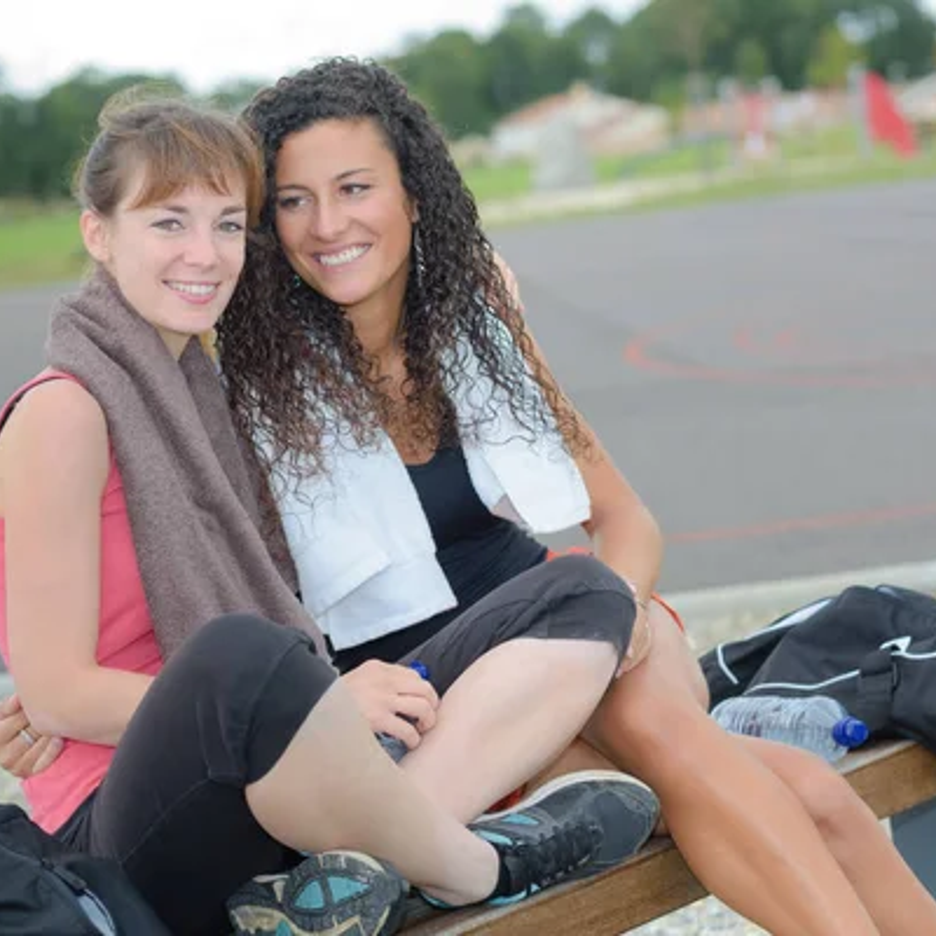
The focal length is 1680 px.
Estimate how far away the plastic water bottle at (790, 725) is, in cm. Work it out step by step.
Endpoints: (723, 701), (865, 743)
Physical size ~ 22.9 cm
Size in pixels = sqrt((865 - 723)**2 + (743 - 701)**2) = 148 px
Depth = focal length * physical size / size in pixels = 1680 * 22.9 / 148 = 259.9 cm
